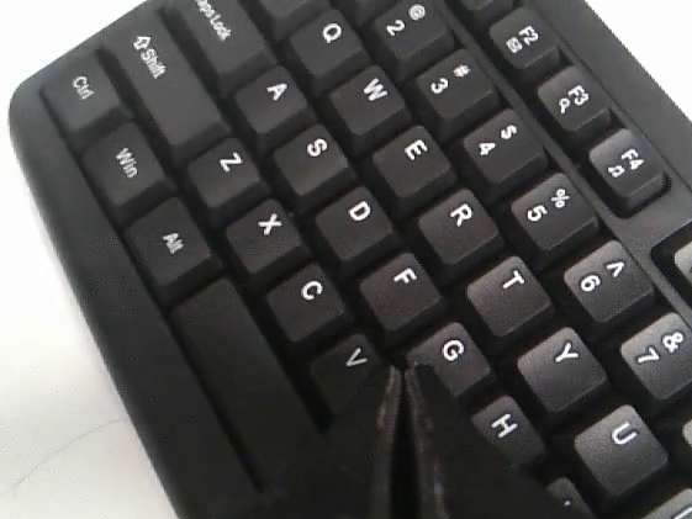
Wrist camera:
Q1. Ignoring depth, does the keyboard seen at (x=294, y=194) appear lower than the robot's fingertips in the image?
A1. No.

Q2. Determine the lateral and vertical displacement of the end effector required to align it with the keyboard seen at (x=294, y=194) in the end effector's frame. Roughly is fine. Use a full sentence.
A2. The in-plane displacement between the gripper axis and the keyboard amounts to 2 centimeters left and 4 centimeters up.

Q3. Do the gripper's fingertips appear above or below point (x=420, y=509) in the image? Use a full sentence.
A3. The gripper's fingertips appear above point (x=420, y=509) in the image.

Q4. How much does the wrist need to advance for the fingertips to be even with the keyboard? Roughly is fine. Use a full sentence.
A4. The gripper's remaining advance to be level with the keyboard is 4 centimeters.

